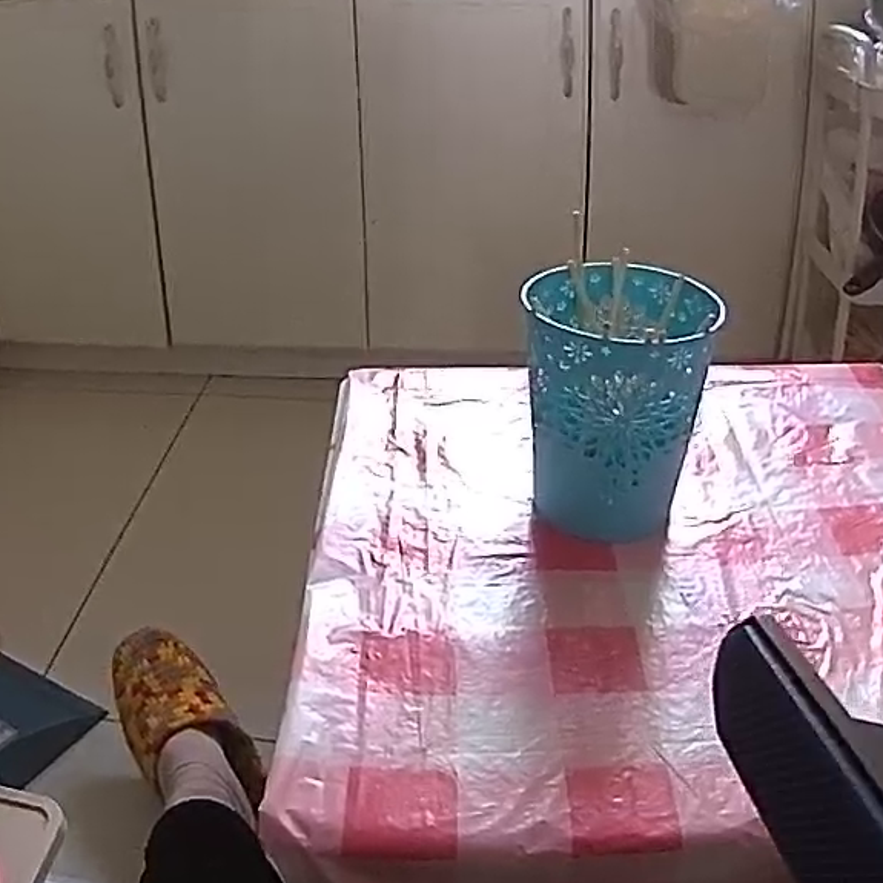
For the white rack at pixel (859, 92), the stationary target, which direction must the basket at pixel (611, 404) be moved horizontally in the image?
Right.
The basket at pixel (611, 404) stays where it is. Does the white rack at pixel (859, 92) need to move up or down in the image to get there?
Down.
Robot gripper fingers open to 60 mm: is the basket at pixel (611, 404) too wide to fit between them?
Yep.
